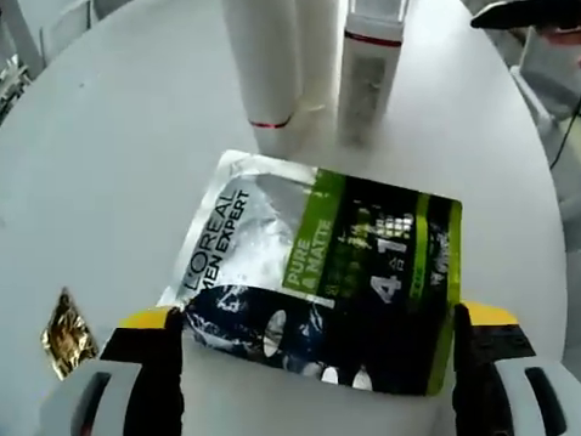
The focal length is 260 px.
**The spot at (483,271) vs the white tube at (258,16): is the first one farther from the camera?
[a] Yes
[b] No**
a

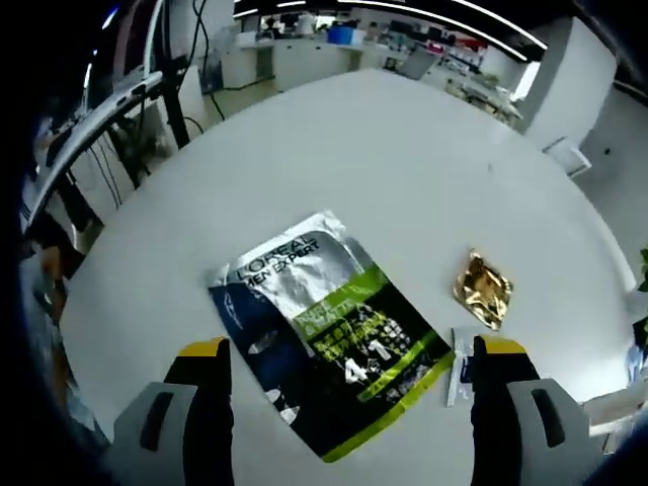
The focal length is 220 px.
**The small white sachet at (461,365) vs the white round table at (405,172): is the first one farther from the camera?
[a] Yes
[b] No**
b

